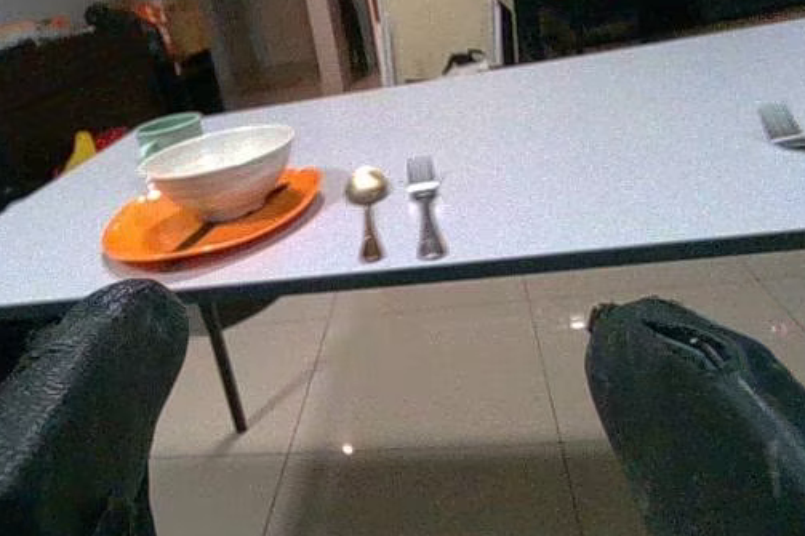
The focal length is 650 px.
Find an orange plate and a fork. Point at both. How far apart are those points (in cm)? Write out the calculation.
Orange plate: at (135, 231), depth ≈ 61.6 cm
Fork: at (424, 197), depth ≈ 57.3 cm
Difference in the image plane ≈ 26.9 cm
Depth difference = 61.6 − 57.3 = 4.3 cm
Total distance = √(difference in the image plane² + depth difference²) = √(26.9² + 4.3²) = 27.2 cm
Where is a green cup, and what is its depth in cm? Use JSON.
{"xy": [170, 133], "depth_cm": 73.0}
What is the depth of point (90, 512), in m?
0.069
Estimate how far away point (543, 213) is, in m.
0.505
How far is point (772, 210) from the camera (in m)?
0.437
